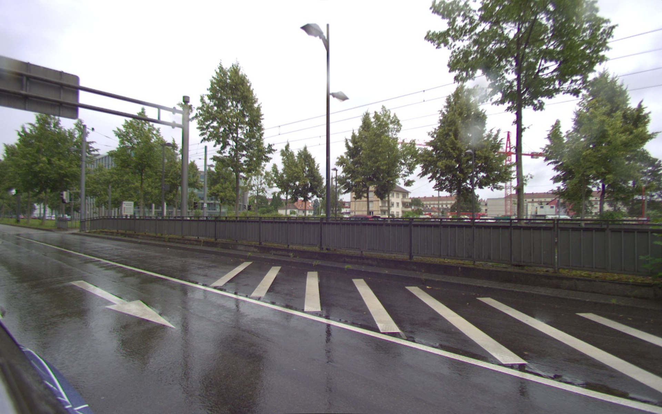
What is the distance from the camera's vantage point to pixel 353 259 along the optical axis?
888cm

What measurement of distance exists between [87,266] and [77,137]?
29.7 m

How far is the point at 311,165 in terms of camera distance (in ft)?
140

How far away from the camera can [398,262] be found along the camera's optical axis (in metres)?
8.06

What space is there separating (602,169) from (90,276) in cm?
2005

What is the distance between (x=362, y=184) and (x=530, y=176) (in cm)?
2952

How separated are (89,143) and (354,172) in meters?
27.2

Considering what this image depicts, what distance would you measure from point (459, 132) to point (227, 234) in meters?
22.1

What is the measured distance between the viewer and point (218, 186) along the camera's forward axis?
55515mm

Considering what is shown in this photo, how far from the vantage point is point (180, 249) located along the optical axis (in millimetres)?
14050

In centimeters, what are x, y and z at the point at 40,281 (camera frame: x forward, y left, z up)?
(784, 651, -168)

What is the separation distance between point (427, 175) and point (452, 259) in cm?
2692

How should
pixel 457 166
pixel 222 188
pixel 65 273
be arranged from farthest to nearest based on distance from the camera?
pixel 222 188 > pixel 457 166 > pixel 65 273

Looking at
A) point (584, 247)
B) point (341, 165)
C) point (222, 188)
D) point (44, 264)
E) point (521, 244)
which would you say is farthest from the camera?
point (222, 188)

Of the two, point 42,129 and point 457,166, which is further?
point 42,129

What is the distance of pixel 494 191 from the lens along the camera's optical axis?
29235mm

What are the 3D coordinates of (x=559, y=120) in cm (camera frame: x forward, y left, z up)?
(1556, -1057, 374)

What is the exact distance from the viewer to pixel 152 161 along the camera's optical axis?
20350mm

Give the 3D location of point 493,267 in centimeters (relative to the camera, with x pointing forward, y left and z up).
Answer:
(694, -337, -122)

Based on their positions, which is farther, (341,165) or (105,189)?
(105,189)

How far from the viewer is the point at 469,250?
7.07m

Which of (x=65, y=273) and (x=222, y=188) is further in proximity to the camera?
(x=222, y=188)

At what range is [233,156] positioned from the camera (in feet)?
49.1
